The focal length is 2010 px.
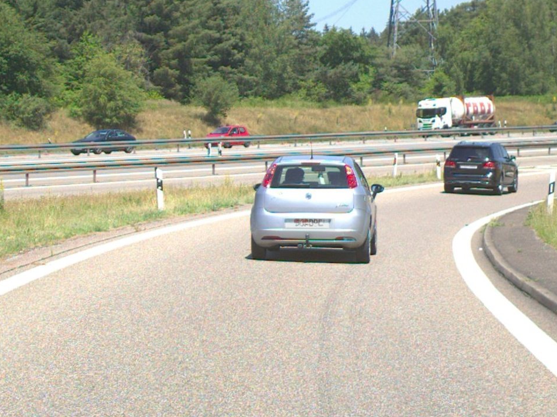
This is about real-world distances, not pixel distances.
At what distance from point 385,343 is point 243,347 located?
131 centimetres

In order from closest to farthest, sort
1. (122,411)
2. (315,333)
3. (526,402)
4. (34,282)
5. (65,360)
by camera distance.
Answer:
(122,411)
(526,402)
(65,360)
(315,333)
(34,282)

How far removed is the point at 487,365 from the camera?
49.0 feet

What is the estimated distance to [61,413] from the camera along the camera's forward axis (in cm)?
1174

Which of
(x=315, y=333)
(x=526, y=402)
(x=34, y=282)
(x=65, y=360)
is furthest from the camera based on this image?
(x=34, y=282)

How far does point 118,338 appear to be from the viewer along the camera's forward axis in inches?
640

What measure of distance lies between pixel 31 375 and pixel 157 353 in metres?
1.79

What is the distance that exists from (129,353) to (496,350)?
2982 mm

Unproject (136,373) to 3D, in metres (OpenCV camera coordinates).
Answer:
(-0.98, 1.13, 13.88)

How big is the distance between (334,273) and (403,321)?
673 cm

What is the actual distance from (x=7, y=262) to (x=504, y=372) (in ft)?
41.6

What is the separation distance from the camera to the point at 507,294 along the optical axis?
22.6 m

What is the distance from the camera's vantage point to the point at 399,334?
56.5 ft

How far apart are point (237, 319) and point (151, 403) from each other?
6018 mm

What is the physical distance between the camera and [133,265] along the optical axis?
25.7 metres

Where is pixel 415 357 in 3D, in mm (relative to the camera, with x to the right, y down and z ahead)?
(1044, 1130, 15306)

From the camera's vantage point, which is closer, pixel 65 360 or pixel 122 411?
pixel 122 411

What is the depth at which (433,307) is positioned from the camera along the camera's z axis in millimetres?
20386

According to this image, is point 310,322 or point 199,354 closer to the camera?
point 199,354

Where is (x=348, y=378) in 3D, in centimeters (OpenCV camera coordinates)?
(48, 117, 1383)

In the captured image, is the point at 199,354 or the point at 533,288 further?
the point at 533,288

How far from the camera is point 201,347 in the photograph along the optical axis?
1579 cm

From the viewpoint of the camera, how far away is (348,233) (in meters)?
26.4
